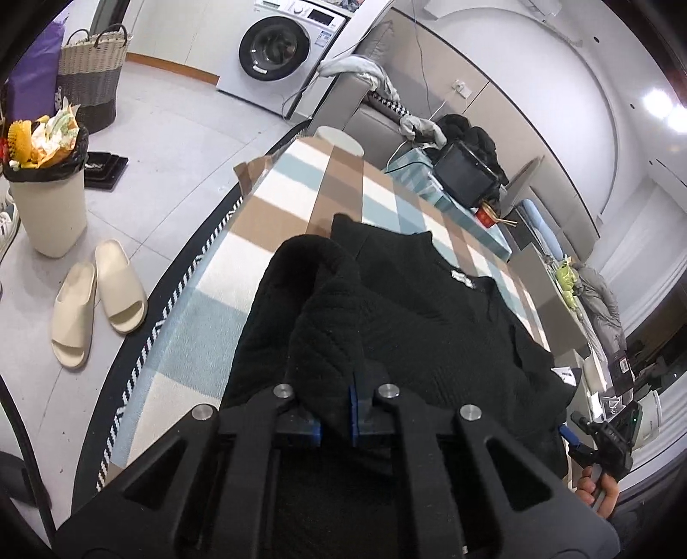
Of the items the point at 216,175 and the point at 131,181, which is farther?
the point at 216,175

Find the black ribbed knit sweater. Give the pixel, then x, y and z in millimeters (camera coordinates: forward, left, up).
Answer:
(429, 327), at (282, -106, -63)

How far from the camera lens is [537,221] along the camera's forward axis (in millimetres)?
2429

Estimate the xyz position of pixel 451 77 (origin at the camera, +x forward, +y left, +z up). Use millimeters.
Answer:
(2058, -1235, 2049)

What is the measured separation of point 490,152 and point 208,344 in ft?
8.63

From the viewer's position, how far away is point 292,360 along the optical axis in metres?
0.09

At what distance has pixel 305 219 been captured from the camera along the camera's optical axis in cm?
30.6

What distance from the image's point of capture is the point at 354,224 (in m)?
0.33

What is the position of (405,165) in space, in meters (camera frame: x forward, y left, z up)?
(1.452, -0.417, 0.629)

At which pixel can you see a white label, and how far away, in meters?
(461,276), 0.435 meters

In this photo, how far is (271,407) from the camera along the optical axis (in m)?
0.07

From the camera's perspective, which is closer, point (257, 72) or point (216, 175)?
point (216, 175)

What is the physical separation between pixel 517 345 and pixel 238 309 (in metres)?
0.47

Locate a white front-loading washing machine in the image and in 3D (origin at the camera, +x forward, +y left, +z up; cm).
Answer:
(275, 52), at (148.2, 45.5, 167.3)

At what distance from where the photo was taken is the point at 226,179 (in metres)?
1.10

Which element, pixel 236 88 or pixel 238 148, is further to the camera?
pixel 236 88

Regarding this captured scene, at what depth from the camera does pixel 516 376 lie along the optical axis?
304mm

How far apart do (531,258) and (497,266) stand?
0.66 m

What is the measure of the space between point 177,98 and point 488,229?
2207 mm

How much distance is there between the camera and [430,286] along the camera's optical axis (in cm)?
34.5
